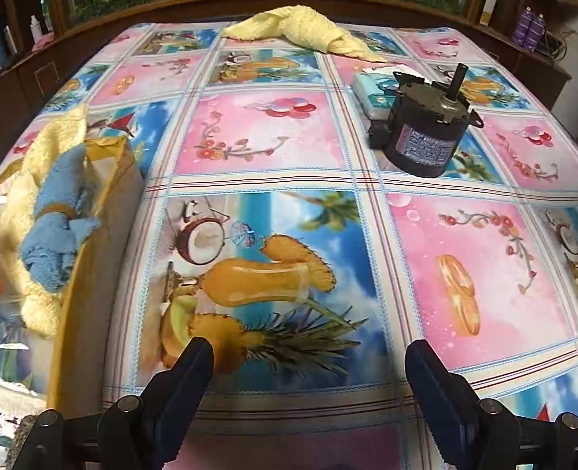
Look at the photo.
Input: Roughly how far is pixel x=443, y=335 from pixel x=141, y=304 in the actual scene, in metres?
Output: Best guess: 0.164 m.
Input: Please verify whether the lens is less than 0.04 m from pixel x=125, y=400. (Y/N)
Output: N
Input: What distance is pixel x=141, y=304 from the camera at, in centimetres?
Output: The depth is 15.0 cm.
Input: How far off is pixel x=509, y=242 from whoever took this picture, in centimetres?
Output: Maybe 18.4 cm.
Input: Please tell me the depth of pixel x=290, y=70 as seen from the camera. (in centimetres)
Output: The depth is 32.2 cm.
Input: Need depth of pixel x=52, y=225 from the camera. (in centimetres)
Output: The depth is 11.4 cm.
